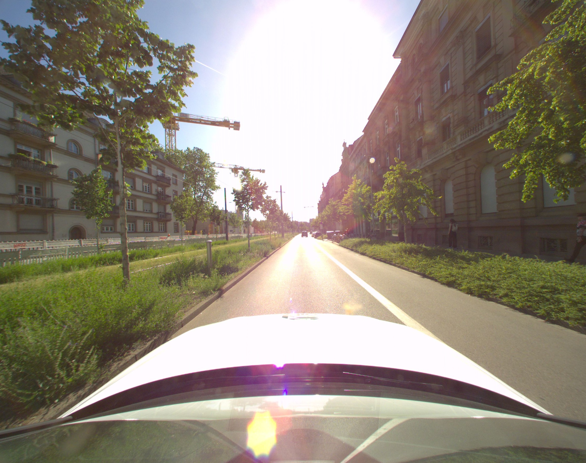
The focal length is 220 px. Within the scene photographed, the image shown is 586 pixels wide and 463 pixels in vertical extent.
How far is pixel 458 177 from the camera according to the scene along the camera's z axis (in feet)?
47.8

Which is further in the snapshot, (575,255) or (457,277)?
(575,255)

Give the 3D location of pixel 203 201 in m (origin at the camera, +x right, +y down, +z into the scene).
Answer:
(-21.88, -6.56, 51.03)

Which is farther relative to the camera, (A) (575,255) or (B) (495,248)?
(B) (495,248)

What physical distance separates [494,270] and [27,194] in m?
33.4

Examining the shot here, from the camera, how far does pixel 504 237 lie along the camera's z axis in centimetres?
1130

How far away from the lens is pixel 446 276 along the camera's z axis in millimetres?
6525

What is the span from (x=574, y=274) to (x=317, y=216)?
69674mm

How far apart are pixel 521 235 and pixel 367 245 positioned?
748 centimetres

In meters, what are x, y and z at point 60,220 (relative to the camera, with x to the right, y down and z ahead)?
(-24.49, -0.94, 22.69)

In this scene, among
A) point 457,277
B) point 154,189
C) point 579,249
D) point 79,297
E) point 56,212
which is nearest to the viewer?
point 79,297

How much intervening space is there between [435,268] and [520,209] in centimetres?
737

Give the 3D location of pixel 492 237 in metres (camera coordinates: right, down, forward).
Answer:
(10.97, 0.44, 12.33)

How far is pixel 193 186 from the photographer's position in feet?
158

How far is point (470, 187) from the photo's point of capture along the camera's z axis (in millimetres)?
13799

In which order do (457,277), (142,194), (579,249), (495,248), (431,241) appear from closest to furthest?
(457,277)
(579,249)
(495,248)
(431,241)
(142,194)

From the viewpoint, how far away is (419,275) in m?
7.74

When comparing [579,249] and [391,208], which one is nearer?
[579,249]

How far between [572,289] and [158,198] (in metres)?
45.6

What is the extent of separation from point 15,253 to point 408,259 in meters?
18.5

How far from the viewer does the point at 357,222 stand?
141 ft

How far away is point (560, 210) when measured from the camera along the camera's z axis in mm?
9136

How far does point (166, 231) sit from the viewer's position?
132 ft
